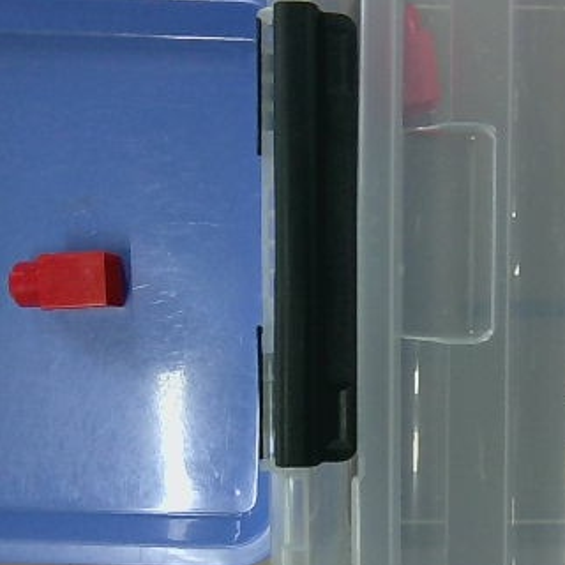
> Wider than 60 mm? I mean the red block.
No
> How long is it, the red block? Measure in millimetres.
62
> Give me the range from the camera to the red block. Measure in millimetres.
458
